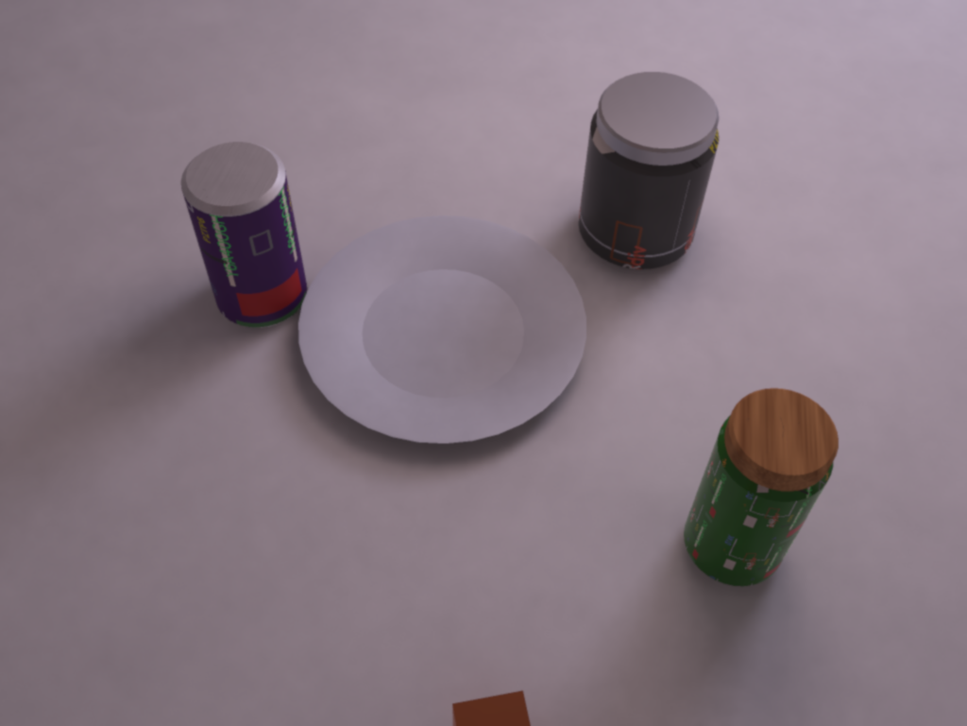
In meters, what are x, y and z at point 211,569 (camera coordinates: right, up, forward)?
(-0.166, -0.126, 0.635)

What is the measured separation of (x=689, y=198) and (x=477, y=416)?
0.21 meters

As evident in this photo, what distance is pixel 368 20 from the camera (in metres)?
0.95

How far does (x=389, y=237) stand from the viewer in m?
0.78

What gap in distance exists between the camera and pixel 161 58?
3.010ft

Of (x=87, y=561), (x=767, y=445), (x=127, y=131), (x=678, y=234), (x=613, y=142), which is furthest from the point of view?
(x=127, y=131)

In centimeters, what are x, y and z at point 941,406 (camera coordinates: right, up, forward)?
(31.3, -3.0, 71.3)

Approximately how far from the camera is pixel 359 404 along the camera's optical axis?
0.69 meters

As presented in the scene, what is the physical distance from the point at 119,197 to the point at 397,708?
0.46m

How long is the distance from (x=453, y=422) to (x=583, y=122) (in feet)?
1.06

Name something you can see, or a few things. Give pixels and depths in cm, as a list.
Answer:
- jar (759, 485): 54.2 cm
- plate (442, 329): 74.1 cm

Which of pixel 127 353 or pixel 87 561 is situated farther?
pixel 127 353

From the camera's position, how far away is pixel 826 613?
2.048 ft

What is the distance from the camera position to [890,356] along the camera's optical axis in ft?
2.42

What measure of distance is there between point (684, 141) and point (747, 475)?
0.25 m

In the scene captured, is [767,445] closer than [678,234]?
Yes

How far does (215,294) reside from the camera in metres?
0.73

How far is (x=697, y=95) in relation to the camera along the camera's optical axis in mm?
717
